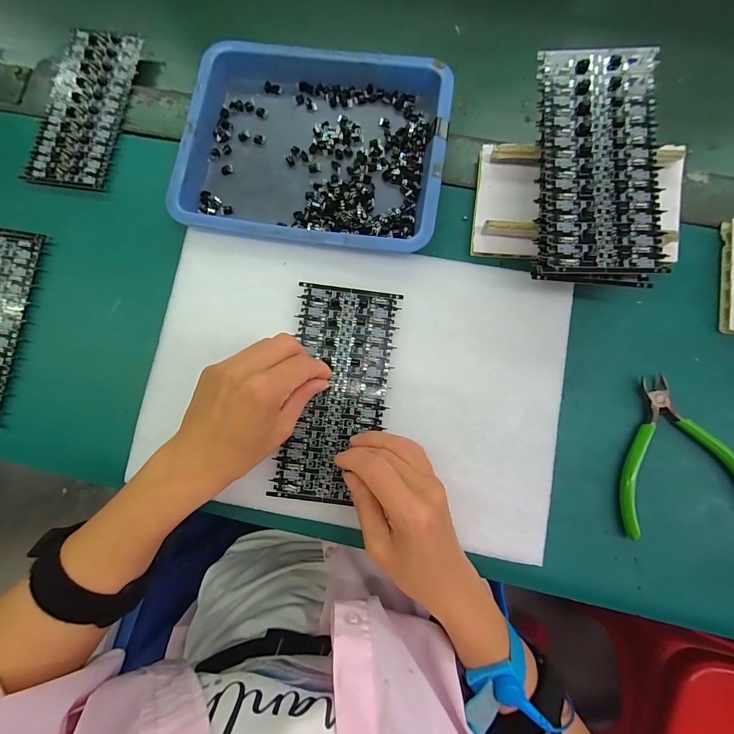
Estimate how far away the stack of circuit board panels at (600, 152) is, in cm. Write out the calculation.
Edge pixels: (600, 48), (600, 284)
Real span: about 16.8 cm
Span in pixels = 284 - 48 = 236 px
Focal length: about 360 px
Depth = focal length * real span / span in pixels = 360 * 16.8 / 236 = 25.6 cm
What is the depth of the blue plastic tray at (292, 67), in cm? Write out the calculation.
Edge pixels: (182, 132), (443, 165)
Real span: about 22.5 cm
Span in pixels = sqrt((443 - 182)^2 + (165 - 132)^2) = 263 px
Depth = focal length * real span / span in pixels = 360 * 22.5 / 263 = 30.8 cm
